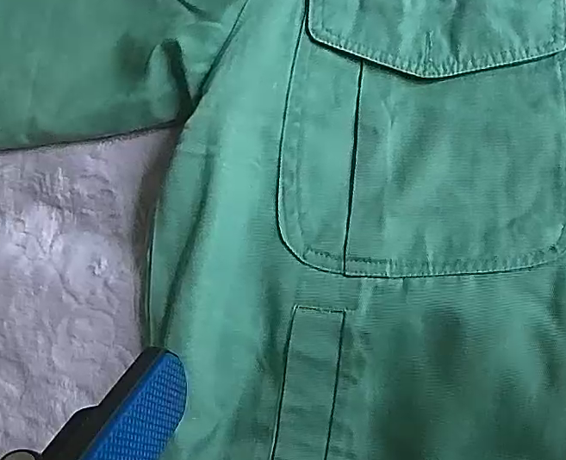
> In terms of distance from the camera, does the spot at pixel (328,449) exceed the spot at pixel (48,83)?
No
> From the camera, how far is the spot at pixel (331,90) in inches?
The spot at pixel (331,90) lies at roughly 10.0 inches from the camera.
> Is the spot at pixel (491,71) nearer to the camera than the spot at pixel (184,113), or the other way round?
Of the spot at pixel (184,113) and the spot at pixel (491,71), the camera is closer to the spot at pixel (491,71).
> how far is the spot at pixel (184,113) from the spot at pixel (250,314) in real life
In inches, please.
Straight-line distance, the spot at pixel (250,314) to the spot at pixel (184,113): 4.6 inches.
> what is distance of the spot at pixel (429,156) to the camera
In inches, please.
In this image, the depth of the spot at pixel (429,156) is roughly 9.1 inches.
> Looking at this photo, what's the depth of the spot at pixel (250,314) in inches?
The spot at pixel (250,314) appears at a camera distance of 9.5 inches.
